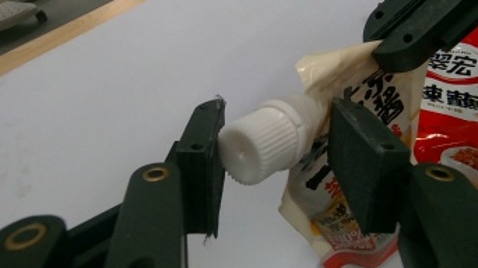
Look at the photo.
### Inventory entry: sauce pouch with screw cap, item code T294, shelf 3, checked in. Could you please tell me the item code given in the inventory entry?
The item code is T294.

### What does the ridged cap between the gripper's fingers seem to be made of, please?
The ridged cap seems to be made of plastic.

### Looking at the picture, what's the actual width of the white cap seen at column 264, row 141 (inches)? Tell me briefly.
1.3 in wide.

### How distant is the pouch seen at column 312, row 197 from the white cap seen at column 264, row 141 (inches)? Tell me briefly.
Approximately 2.1 in.

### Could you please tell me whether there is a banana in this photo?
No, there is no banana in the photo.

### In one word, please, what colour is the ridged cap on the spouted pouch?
White

